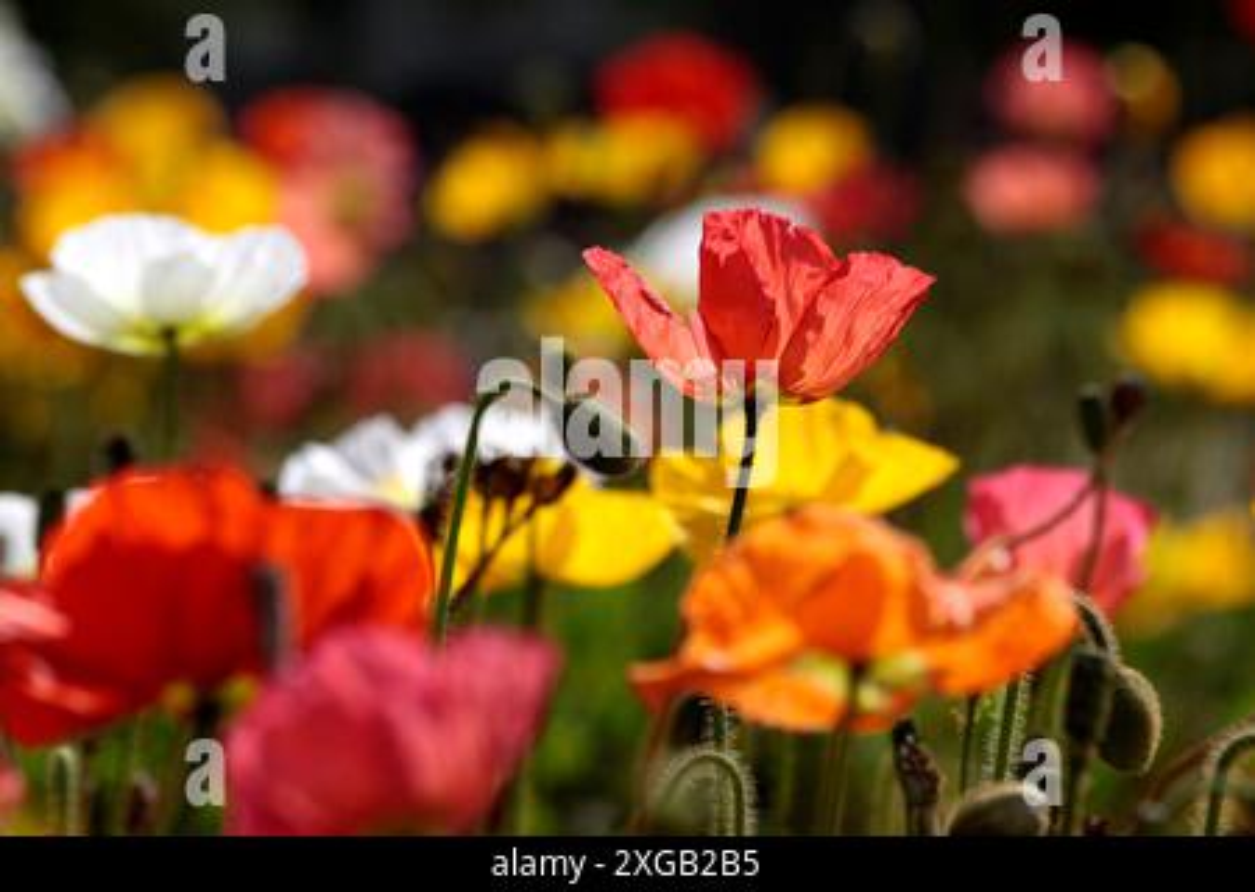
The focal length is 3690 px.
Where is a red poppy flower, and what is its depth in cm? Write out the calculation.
Location: (768, 308)
Edge pixels: (614, 305), (918, 305)
Span in pixels = 918 - 614 = 304 px
Real span ~ 6.3 cm
Depth = focal length * real span / span in pixels = 3690 * 6.3 / 304 = 76.5 cm
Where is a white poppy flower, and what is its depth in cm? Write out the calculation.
Location: (163, 282)
Edge pixels: (23, 291), (305, 271)
Span in pixels = sqrt((305 - 23)**2 + (291 - 271)**2) = 283 px
Real span ~ 7.3 cm
Depth = focal length * real span / span in pixels = 3690 * 7.3 / 283 = 95.2 cm
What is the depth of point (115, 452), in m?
0.878
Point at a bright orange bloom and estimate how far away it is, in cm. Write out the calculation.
Location: (849, 623)
Edge pixels: (637, 667), (1072, 611)
Span in pixels = sqrt((1072 - 637)**2 + (667 - 611)**2) = 439 px
Real span ~ 7.9 cm
Depth = focal length * real span / span in pixels = 3690 * 7.9 / 439 = 66.4 cm
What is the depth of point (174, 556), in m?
0.666
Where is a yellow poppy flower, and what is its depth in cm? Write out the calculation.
Location: (799, 469)
Edge pixels: (651, 489), (952, 455)
Span in pixels = sqrt((952 - 651)**2 + (489 - 455)**2) = 303 px
Real span ~ 7.1 cm
Depth = focal length * real span / span in pixels = 3690 * 7.1 / 303 = 86.5 cm
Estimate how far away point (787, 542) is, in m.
0.659
